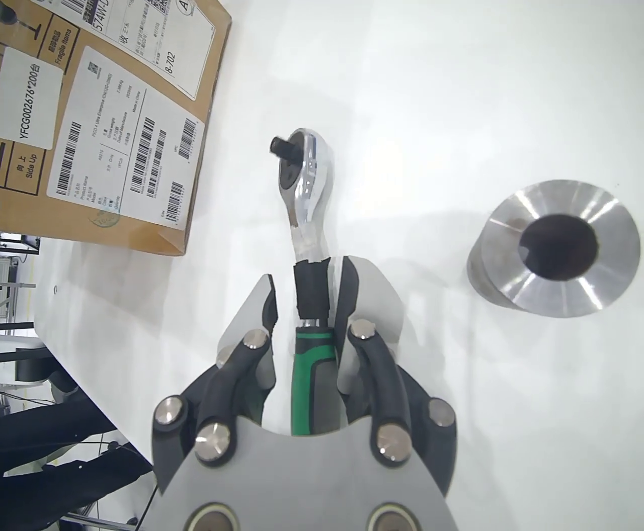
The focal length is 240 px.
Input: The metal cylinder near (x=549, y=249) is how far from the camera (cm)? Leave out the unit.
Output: 6.5
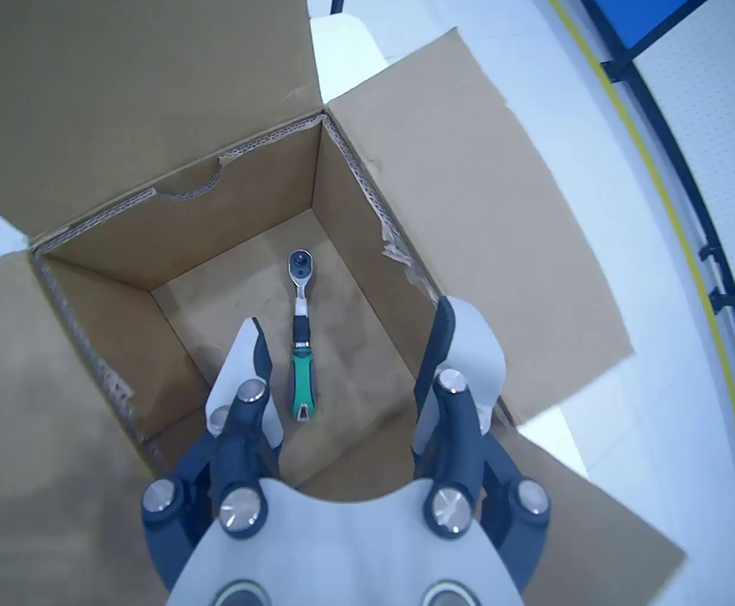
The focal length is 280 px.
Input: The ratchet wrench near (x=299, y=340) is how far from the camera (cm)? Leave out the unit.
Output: 32.3
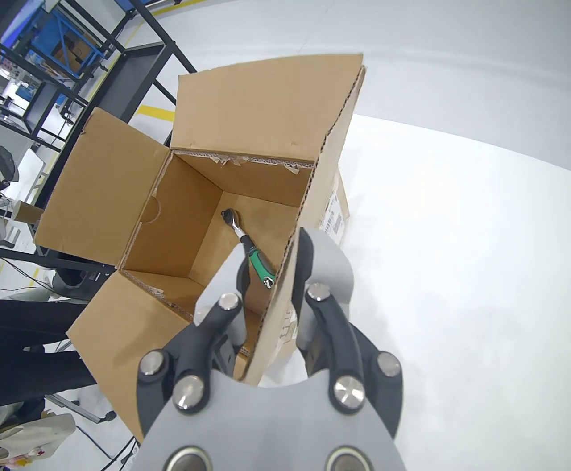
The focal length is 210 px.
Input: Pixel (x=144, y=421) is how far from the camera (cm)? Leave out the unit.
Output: 5.6
